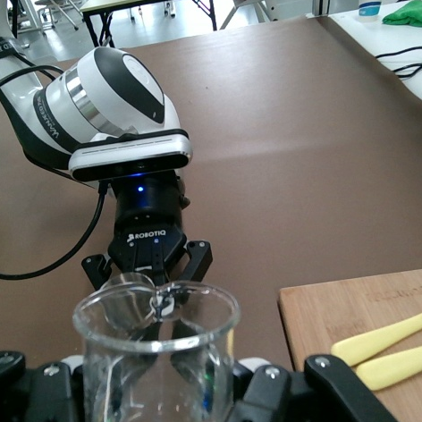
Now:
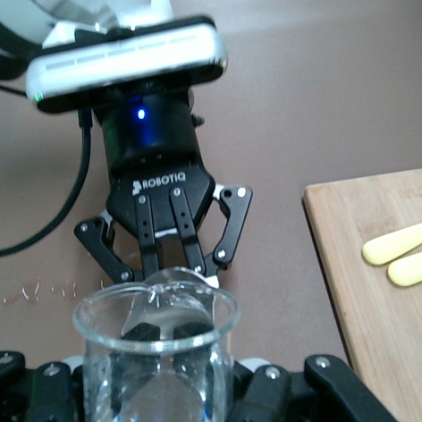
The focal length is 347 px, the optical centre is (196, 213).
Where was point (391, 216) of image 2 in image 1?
[359, 319]
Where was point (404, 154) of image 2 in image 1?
[375, 260]
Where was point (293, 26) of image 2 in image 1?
[277, 152]
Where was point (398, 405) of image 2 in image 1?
out of view
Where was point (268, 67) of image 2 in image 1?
[254, 185]
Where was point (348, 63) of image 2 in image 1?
[323, 181]
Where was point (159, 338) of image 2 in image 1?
moved
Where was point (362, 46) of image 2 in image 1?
[336, 167]
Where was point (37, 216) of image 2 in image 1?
[35, 312]
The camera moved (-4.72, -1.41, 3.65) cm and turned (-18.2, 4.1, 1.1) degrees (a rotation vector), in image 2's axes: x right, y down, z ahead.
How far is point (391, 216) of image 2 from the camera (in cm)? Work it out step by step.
Match in image 1: (359, 319)
Lens distortion: small
Without the rotation = (359, 319) rotated by (18.2, -4.1, -1.1) degrees = (324, 202)
Parallax in x = 324 − 391 = -67 px
Pixels from centre = 324 − 196 = 128 px
Depth = (focal length × move right − pixels from centre × move ahead) ÷ parallax = (347 × (-4.72) − 128 × 3.65) ÷ (-67) = (-1637.84 − 467.2) ÷ (-67) = -2105.04 ÷ (-67) = 31.4 cm
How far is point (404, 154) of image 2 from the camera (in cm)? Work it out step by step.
Match in image 1: (375, 260)
Lens distortion: small
Without the rotation = (375, 260) rotated by (18.2, -4.1, -1.1) degrees = (346, 146)
Parallax in x = 346 − 404 = -58 px
Pixels from centre = 346 − 196 = 150 px
Depth = (focal length × move right − pixels from centre × move ahead) ÷ parallax = (347 × (-4.72) − 150 × 3.65) ÷ (-58) = (-1637.84 − 547.5) ÷ (-58) = -2185.34 ÷ (-58) = 37.7 cm
